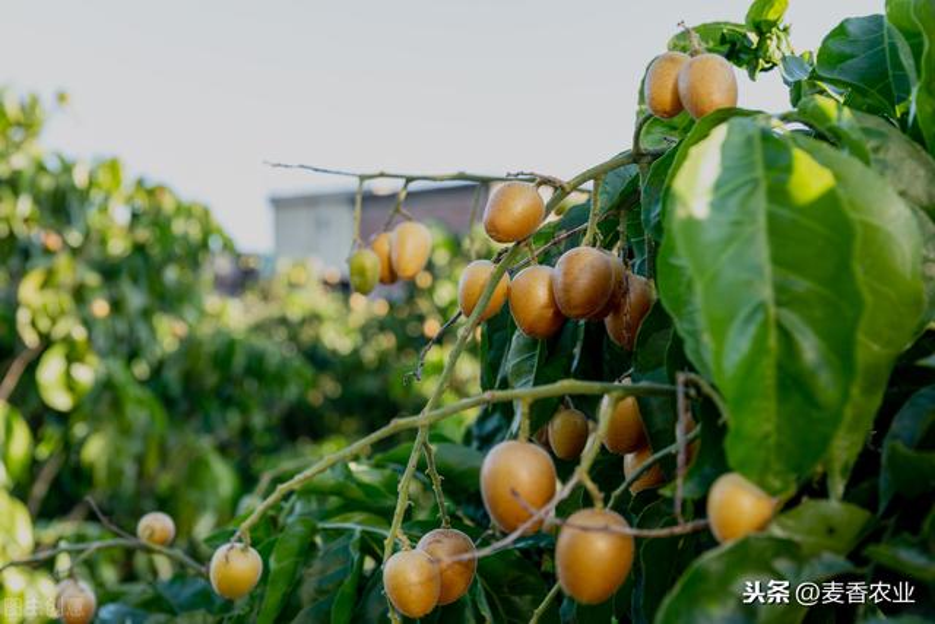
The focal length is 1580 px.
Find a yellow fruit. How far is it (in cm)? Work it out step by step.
Location: (593, 556)
Endpoints: (586, 604), (599, 510)
Size in pixels = sqrt((599 - 586)**2 + (604 - 510)**2) = 95 px
Real size ~ 2.4 cm
Distance = focal length * real size / size in pixels = 1580 * 2.4 / 95 = 39.9 cm
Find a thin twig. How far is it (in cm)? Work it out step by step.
Location: (428, 348)
Endpoints: (406, 382), (456, 312)
Size in pixels = sqrt((456 - 406)**2 + (382 - 312)**2) = 86 px
Real size ~ 2.7 cm
Distance = focal length * real size / size in pixels = 1580 * 2.7 / 86 = 49.6 cm
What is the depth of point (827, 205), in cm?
36.8
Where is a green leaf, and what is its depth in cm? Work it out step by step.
Location: (788, 291)
Endpoints: (756, 122), (814, 466)
Size in pixels = sqrt((814 - 756)**2 + (466 - 122)**2) = 349 px
Real size ~ 8.2 cm
Distance = focal length * real size / size in pixels = 1580 * 8.2 / 349 = 37.1 cm
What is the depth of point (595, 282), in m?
0.467
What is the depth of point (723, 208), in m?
0.373
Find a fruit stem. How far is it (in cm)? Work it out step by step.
Location: (650, 465)
Endpoints: (608, 501), (700, 425)
Size in pixels = sqrt((700 - 608)**2 + (501 - 425)**2) = 119 px
Real size ~ 3.3 cm
Distance = focal length * real size / size in pixels = 1580 * 3.3 / 119 = 43.8 cm
